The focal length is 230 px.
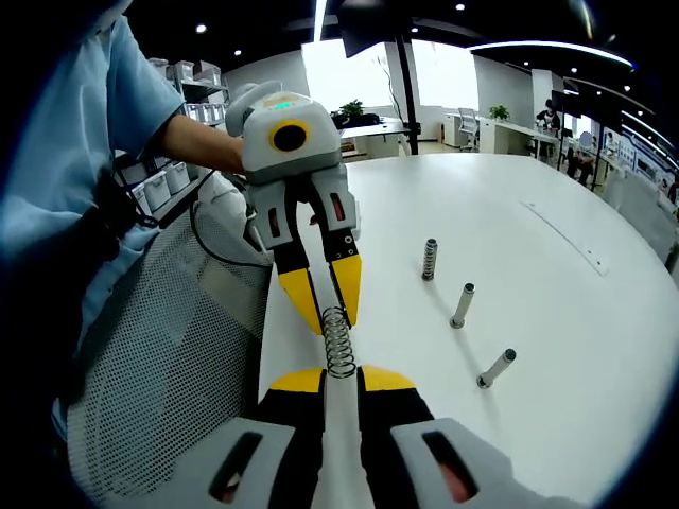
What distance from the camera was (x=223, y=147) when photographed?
23.3cm

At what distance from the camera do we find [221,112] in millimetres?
2060

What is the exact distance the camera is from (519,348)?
0.572ft

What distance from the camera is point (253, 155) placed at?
0.138 meters

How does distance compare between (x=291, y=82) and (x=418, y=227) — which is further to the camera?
(x=291, y=82)

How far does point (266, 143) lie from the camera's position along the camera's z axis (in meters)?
0.132

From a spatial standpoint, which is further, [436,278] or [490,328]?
[436,278]

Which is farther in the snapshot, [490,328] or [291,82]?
[291,82]

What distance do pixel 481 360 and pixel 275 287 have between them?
27.6 cm

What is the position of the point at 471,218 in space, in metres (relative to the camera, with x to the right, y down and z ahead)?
(0.246, -0.084, 0.374)

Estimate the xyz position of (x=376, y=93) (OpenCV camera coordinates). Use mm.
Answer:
(624, -3216, 3336)

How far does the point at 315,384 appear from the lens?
8.5cm

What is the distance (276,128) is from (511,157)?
109.5cm

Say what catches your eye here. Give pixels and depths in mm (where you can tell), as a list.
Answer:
- mesh chair (160, 350)
- spring (340, 346): 131 mm

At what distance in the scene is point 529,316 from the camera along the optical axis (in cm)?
19.8

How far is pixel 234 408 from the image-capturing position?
7.21 inches

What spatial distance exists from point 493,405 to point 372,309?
0.575 ft

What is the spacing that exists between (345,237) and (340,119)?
2.167 metres
